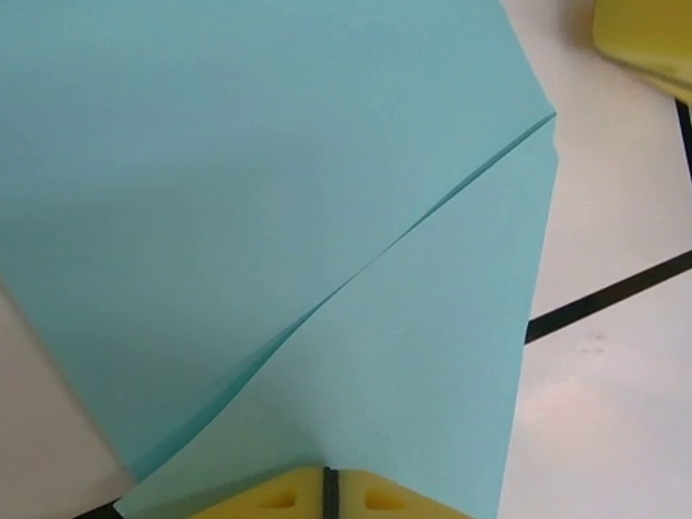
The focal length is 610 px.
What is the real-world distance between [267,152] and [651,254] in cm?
8.6

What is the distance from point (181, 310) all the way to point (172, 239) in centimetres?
1.0

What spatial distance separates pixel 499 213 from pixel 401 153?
23 mm

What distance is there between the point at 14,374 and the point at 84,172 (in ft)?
0.093

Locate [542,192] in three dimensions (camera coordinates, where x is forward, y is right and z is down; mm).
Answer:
(117, 37, -13)

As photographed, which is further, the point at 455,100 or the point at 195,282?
the point at 455,100

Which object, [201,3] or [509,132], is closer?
[201,3]

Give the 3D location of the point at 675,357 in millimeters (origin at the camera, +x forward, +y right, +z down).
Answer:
(133, 72, 21)

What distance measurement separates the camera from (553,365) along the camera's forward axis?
4.61 inches

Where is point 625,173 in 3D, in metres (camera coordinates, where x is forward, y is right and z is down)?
(0.127, 0.058, -0.018)

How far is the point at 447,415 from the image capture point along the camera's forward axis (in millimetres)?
106

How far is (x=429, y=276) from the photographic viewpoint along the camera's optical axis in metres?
0.105

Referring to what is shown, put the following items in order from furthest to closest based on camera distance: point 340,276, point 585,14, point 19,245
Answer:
point 585,14 → point 340,276 → point 19,245

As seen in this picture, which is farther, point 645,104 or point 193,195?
point 645,104

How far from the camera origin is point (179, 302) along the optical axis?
8.6cm

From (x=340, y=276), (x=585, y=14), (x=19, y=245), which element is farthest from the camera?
(x=585, y=14)

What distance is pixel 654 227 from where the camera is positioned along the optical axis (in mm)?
131

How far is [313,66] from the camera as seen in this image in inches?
3.81

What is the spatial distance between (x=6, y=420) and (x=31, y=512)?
1.3cm

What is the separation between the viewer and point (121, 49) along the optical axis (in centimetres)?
8.4

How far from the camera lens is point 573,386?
4.70 inches

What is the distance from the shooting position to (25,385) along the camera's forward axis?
0.077 meters
